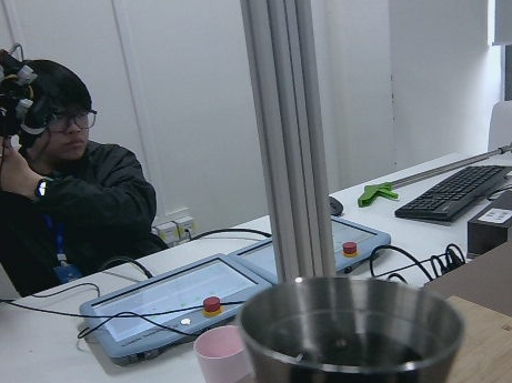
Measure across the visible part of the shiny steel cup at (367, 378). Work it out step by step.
True size ≈ 6.0 cm
Opposite edges: (256, 378), (445, 378)
Size in the image = 445 - 256 = 189 px
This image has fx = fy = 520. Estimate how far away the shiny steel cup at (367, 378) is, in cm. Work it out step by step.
Depth = focal length × true size / size in the image = 520 × 6.0 / 189 = 16.5 cm
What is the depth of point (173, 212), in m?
2.621
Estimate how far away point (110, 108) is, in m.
2.339
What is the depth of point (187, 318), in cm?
84.8
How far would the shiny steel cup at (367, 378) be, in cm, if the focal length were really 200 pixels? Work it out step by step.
Depth = focal length × true size / size in the image = 200 × 6.0 / 189 = 6.3 cm
